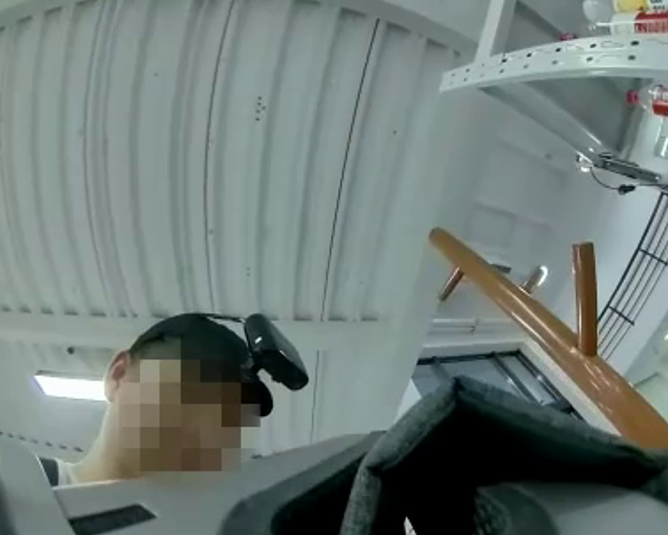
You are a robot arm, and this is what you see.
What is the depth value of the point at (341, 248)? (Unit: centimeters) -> Maybe 175.8 cm.
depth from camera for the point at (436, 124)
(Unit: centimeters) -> Roughly 143.0 cm from the viewpoint.
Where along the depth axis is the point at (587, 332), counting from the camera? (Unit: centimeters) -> Maybe 16.2 cm.
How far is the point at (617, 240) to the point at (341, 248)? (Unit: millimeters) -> Looks like 5532 mm.
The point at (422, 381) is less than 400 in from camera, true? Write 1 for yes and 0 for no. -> 1
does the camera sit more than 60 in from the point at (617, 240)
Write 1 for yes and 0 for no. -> 1
